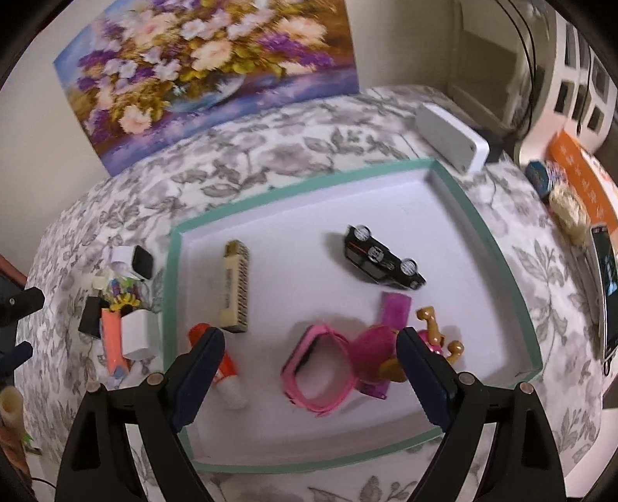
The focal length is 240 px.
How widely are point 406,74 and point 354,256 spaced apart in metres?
0.486

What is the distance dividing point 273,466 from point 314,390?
6.8 cm

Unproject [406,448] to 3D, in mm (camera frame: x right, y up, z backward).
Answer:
(60, -119, -99)

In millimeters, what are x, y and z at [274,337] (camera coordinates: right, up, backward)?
(-27, -68, -179)

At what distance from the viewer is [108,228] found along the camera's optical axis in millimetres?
291

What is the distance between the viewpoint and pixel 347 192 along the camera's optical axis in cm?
23.7

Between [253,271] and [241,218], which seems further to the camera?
[241,218]

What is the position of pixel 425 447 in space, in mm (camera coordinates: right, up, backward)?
(87, -143, -115)

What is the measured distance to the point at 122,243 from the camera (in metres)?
0.276

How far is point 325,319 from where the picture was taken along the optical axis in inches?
7.10

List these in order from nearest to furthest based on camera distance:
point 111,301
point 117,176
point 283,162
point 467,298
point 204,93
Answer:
point 467,298
point 111,301
point 283,162
point 204,93
point 117,176

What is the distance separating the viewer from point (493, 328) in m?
0.148

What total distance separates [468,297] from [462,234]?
6.3 cm

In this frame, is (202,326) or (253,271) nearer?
(202,326)

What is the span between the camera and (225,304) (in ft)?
0.581

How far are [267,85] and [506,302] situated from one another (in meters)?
0.460

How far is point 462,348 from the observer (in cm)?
12.7

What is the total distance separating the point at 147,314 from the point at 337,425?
7.85 inches

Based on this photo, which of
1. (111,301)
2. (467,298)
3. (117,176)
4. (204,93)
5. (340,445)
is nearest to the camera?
(340,445)

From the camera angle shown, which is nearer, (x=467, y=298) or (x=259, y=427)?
(x=259, y=427)

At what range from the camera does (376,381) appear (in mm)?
121

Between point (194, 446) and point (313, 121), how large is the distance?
17.03 inches

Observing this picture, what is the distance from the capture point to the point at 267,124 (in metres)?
0.351
